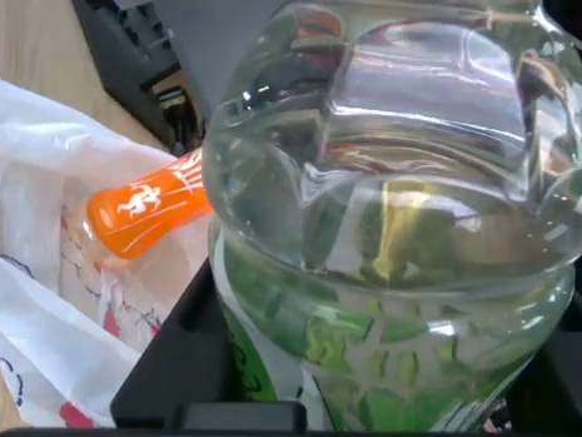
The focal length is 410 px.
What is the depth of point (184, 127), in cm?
82.6
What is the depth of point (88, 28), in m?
0.665
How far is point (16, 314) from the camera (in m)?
0.209
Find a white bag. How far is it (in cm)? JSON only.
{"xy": [68, 317], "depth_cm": 22.9}
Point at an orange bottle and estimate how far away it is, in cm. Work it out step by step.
Pixel: (134, 212)
Edges: (133, 182), (158, 239)
Apparent span = √((158 − 133)² + (239 − 182)²) = 62 px
Real span ≈ 5.4 cm
Distance = focal length × real span ÷ apparent span = 410 × 5.4 ÷ 62 = 35.7 cm
